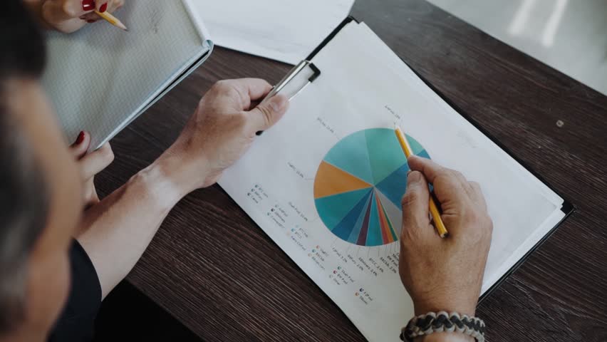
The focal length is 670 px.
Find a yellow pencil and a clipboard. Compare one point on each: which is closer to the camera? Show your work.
Yellow pencil: at (432, 204), depth ≈ 64.4 cm
Clipboard: at (313, 73), depth ≈ 71.4 cm
Compare the depths: 64.4 < 71.4
Closer to the camera: yellow pencil
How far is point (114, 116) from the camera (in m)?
0.690
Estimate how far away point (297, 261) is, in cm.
69.4
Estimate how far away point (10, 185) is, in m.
0.401
